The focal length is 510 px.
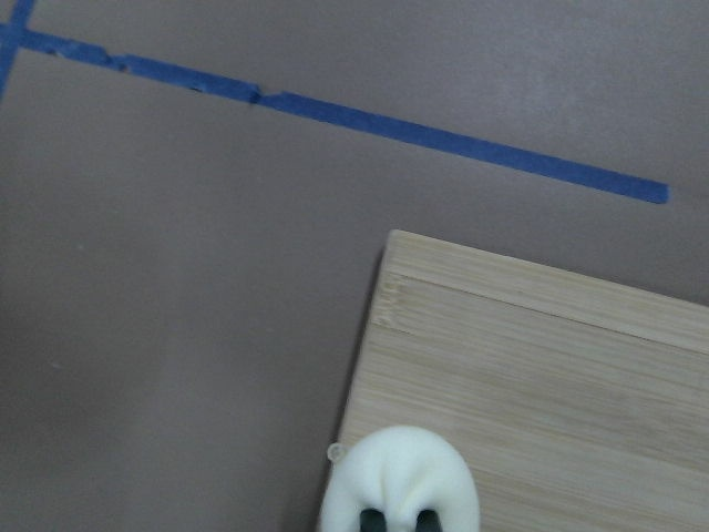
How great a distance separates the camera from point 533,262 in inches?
9.06

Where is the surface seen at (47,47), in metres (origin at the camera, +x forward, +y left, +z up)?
(0.251, 0.152, 0.107)

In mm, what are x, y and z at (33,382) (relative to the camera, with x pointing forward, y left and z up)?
(231, 145, -54)

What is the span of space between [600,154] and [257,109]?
162 mm

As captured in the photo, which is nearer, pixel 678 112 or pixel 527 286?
pixel 527 286

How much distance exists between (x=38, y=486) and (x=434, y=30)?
0.276 meters

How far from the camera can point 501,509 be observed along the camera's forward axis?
7.99 inches

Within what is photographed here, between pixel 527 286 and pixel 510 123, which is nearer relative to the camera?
pixel 527 286

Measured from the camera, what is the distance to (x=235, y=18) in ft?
0.820

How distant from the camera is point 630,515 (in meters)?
0.201

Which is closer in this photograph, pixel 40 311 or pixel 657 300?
pixel 657 300

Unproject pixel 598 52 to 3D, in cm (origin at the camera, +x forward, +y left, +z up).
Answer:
(24.3, -11.5, 10.0)

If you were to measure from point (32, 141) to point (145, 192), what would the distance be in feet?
0.203

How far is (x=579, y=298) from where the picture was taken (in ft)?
0.704

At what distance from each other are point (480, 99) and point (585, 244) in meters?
0.083

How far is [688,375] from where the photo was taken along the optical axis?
20.8 centimetres

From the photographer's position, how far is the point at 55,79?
249 millimetres

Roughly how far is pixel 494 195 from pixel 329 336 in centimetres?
9.9

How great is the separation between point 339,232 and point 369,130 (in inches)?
2.00

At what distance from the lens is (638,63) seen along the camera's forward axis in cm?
24.1

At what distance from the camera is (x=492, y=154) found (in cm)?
23.8
